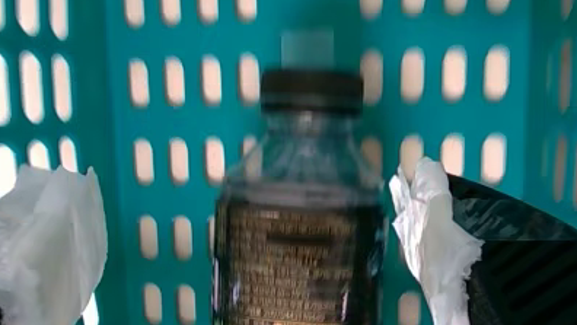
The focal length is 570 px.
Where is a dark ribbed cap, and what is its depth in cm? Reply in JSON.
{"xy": [287, 89], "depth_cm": 21.6}
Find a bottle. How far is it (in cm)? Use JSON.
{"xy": [300, 225], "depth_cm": 20.4}
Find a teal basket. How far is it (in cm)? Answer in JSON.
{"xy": [91, 10], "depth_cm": 25.7}
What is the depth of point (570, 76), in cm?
21.7
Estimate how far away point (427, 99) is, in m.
0.26
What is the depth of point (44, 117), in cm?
23.0
